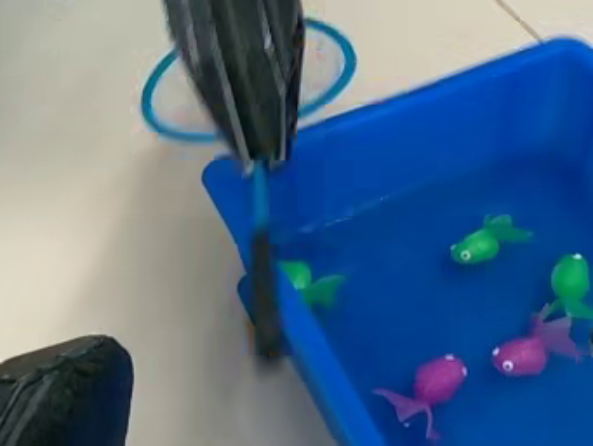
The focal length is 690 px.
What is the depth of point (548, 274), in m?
0.314
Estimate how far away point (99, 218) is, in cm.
39.2
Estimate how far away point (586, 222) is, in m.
0.333
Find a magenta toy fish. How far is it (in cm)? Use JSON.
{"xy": [439, 377], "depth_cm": 27.1}
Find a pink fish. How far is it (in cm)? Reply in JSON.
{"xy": [524, 356], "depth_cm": 27.4}
